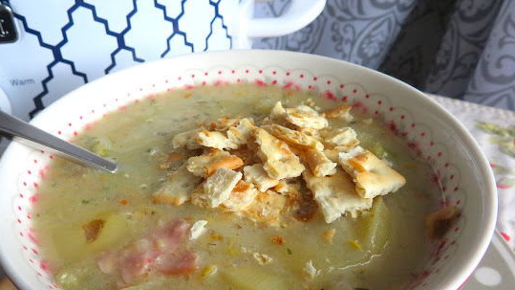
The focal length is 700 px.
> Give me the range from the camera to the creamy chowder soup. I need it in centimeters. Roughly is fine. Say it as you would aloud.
Twenty-two centimetres.
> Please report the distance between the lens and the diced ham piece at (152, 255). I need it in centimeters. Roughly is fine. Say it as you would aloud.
Twenty-one centimetres.
